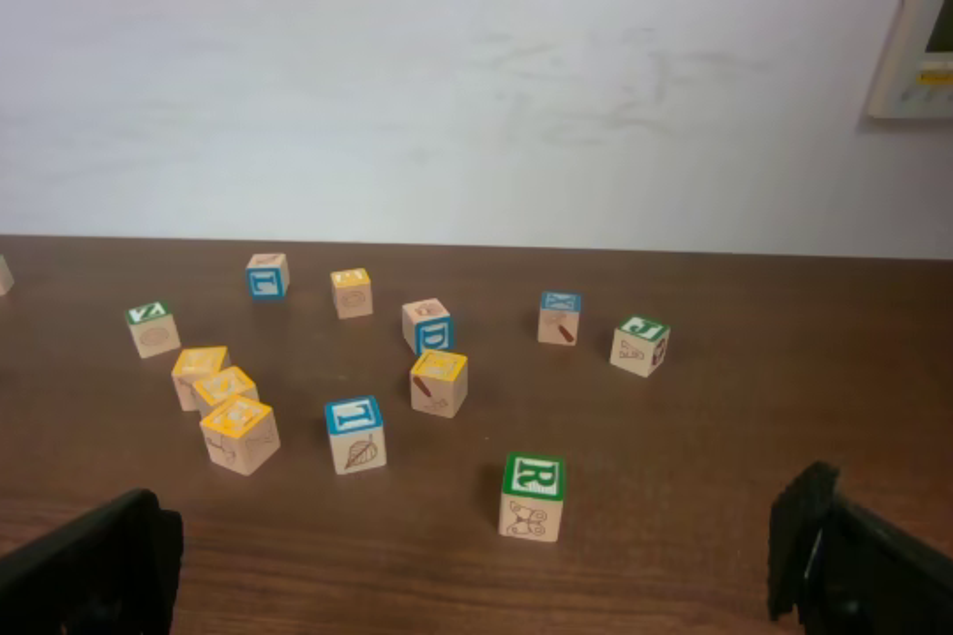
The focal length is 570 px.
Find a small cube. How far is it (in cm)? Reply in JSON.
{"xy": [639, 344], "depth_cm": 40.6}
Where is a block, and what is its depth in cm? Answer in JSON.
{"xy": [533, 485], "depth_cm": 28.4}
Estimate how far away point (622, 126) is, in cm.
55.0
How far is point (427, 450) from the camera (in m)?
0.35
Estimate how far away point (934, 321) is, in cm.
47.5
